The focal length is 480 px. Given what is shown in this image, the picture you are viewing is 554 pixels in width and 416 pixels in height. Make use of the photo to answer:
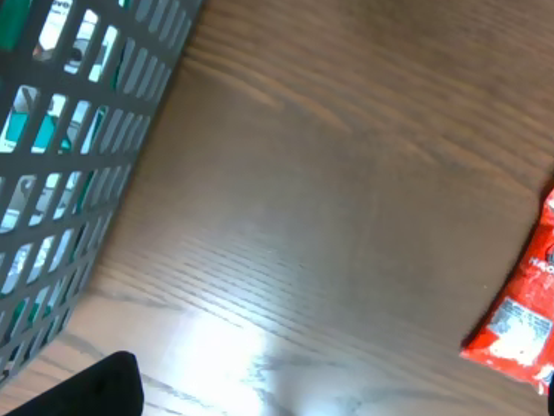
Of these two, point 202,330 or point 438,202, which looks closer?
point 438,202

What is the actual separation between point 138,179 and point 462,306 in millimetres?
286

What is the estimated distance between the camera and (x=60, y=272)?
32.4 centimetres

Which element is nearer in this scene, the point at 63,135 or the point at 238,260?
the point at 63,135

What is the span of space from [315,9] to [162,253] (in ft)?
0.760

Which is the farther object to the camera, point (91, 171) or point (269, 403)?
point (269, 403)

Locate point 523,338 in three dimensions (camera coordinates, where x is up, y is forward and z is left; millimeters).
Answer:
(-103, 358, -195)

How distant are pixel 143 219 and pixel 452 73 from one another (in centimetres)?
27.7

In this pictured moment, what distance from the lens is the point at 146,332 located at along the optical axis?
1.365 feet

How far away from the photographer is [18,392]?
43.1 centimetres

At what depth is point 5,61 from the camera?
0.167 meters

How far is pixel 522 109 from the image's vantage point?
0.372m

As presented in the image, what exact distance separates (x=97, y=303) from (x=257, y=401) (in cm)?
15.6

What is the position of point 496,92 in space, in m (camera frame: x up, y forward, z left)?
(0.094, 0.373, -0.179)

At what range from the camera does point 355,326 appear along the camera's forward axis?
39.8 cm

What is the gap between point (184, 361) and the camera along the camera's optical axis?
1.361ft

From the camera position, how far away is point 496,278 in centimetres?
38.3
